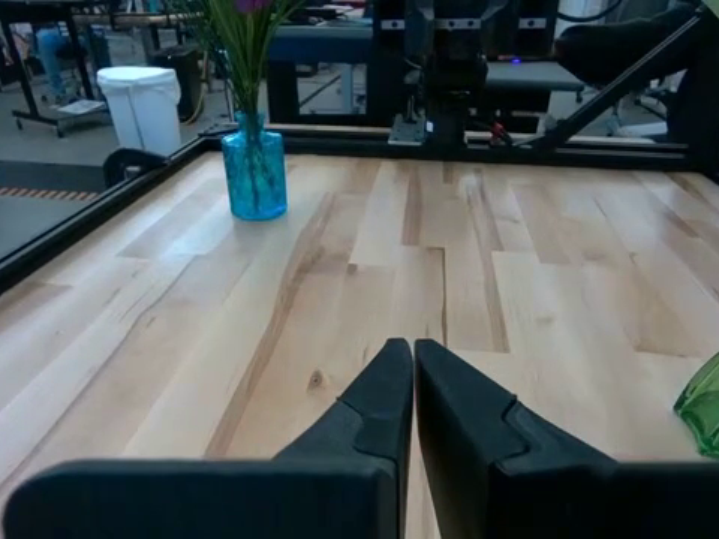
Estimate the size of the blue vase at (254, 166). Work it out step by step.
True size: about 10.7 cm
Edges: (248, 114), (261, 218)
Size in the image = sqrt((261 - 248)^2 + (218 - 114)^2) = 105 px
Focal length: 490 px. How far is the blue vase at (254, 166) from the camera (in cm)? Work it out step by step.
Distance from the camera = focal length * true size / size in the image = 490 * 10.7 / 105 = 49.9 cm
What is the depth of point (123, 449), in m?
0.262
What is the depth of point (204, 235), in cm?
49.0
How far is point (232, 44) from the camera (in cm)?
43.3
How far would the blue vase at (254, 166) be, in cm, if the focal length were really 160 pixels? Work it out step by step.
Distance from the camera = focal length * true size / size in the image = 160 * 10.7 / 105 = 16.3 cm
